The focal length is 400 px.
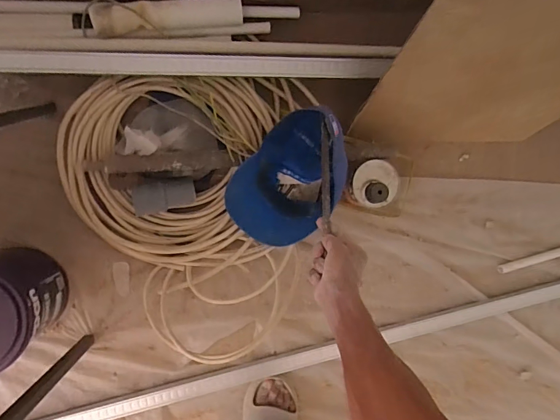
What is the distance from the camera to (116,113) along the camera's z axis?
0.762 meters

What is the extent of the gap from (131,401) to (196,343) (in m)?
0.175

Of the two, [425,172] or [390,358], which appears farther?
[425,172]

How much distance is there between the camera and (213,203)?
2.628 feet

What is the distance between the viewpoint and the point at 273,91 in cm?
83.2

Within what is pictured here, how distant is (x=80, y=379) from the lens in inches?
32.65

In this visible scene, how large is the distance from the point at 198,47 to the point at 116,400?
73.2 centimetres

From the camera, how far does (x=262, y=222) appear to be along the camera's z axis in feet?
2.475

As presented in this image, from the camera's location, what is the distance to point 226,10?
739 mm

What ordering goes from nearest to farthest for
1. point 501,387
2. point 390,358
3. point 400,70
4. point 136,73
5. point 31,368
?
point 390,358 < point 400,70 < point 136,73 < point 31,368 < point 501,387

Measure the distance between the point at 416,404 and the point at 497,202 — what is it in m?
0.752

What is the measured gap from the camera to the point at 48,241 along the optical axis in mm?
812

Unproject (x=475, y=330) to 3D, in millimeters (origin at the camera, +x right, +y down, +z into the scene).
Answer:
(460, 284, 949)

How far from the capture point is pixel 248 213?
75.0 centimetres

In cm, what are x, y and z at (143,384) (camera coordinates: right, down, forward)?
(-28.6, 36.6, 84.8)

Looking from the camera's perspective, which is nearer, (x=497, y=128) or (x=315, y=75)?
(x=315, y=75)

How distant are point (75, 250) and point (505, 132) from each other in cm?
94.9

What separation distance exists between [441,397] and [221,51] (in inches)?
35.92

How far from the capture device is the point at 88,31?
28.46 inches

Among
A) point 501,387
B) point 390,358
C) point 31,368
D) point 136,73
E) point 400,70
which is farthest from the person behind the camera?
point 501,387

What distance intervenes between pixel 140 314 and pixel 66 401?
22.5cm

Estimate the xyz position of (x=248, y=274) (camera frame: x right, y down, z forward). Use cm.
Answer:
(-6.7, 13.8, 86.6)

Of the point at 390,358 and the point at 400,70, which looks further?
the point at 400,70
